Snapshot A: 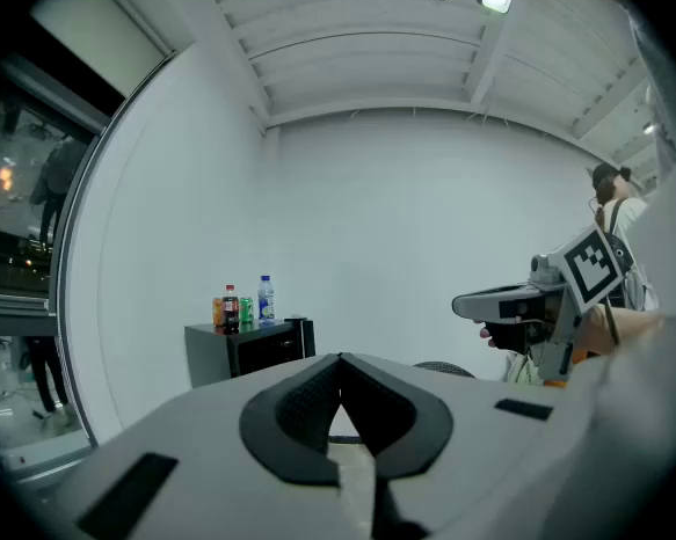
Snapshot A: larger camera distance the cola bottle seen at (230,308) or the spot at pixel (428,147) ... spot at pixel (428,147)
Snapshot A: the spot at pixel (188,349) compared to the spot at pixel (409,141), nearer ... spot at pixel (188,349)
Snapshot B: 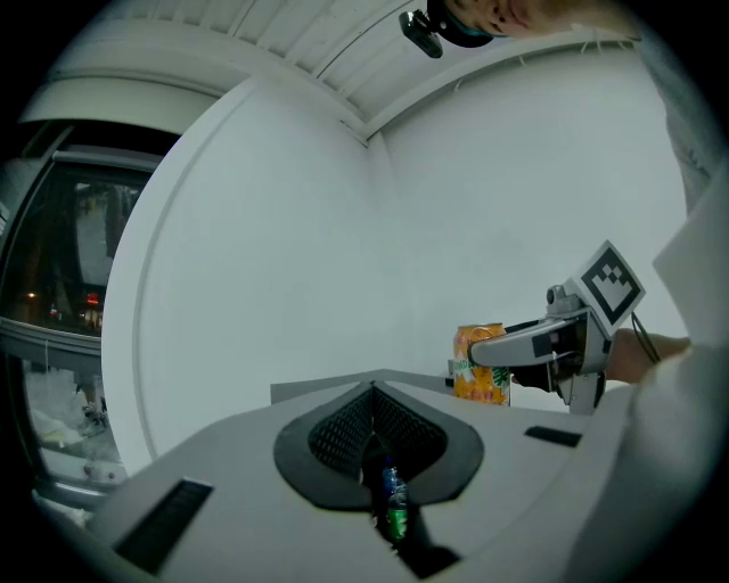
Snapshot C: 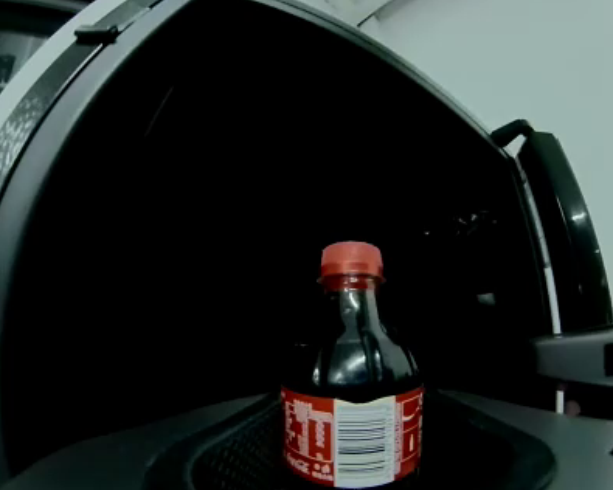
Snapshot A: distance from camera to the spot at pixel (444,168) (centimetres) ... 113.6
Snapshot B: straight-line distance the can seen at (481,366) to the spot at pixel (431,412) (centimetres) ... 12.2
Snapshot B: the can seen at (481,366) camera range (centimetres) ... 14.7
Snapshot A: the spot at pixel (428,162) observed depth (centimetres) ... 115.9
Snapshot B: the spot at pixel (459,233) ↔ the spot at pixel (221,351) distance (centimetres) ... 99.0
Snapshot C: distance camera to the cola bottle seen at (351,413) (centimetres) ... 6.2
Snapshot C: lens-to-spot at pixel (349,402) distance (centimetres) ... 6.3
